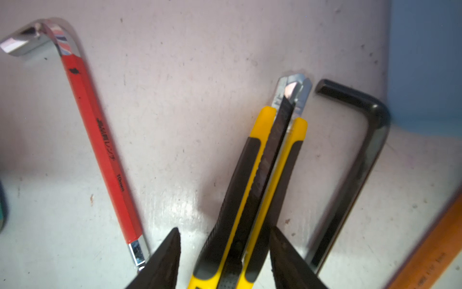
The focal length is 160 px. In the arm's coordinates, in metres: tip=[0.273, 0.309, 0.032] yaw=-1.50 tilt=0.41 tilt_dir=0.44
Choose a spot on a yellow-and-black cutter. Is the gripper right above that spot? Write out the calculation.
Yellow-and-black cutter: at (234, 250)
Going straight down, the gripper lands at: (220, 236)
Offset right in the picture ≈ 0.009 m
Offset up in the picture ≈ -0.009 m
Picture right, in the arm's axes = (cos(yaw), sin(yaw)) = (cos(-1.50), sin(-1.50)) = (0.071, -0.997)
Picture up, in the arm's axes = (-sin(yaw), cos(yaw)) = (0.997, 0.071)
Move = offset right × picture right + offset up × picture up = 0.009 × (0.071, -0.997) + (-0.009) × (0.997, 0.071) = (-0.008, -0.010) m
Goal = tip + move = (0.273, 0.309) + (-0.008, -0.010) = (0.265, 0.299) m
Length of the move = √((-0.008)² + (-0.010)²) = 0.013 m
Lined up (within 0.02 m)? 0.013 < 0.02, so yes
